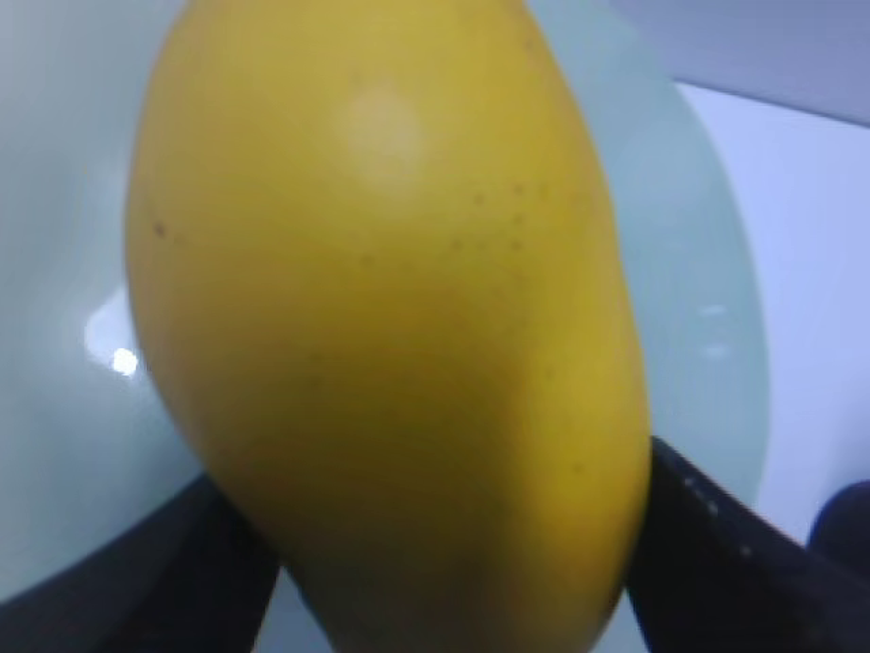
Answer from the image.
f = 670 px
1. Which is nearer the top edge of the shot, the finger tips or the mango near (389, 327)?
The mango near (389, 327).
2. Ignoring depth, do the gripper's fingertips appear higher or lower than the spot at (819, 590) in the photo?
Higher.
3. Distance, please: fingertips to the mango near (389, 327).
About 6.2 centimeters.
